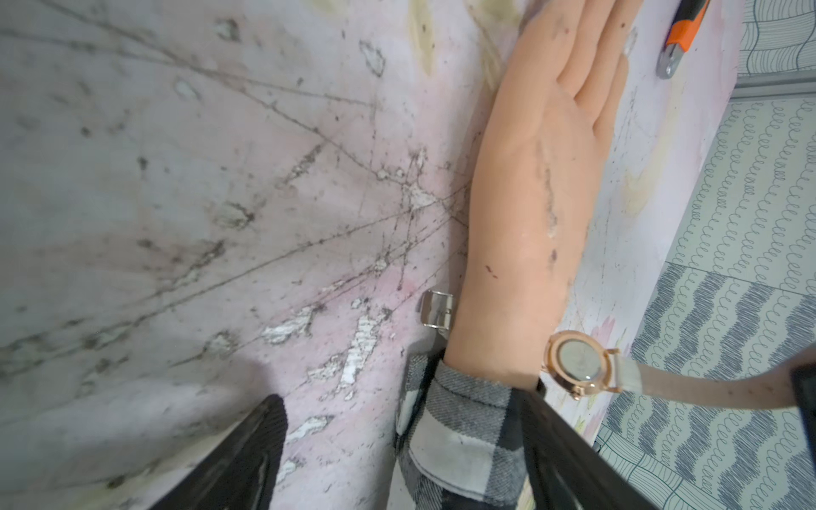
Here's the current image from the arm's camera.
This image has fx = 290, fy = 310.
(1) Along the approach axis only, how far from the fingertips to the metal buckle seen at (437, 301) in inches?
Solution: 2 in
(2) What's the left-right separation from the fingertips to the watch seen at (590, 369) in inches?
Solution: right by 4 in
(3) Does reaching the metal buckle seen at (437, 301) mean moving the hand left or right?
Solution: right
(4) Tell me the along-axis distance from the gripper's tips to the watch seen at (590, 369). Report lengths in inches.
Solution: 2 in
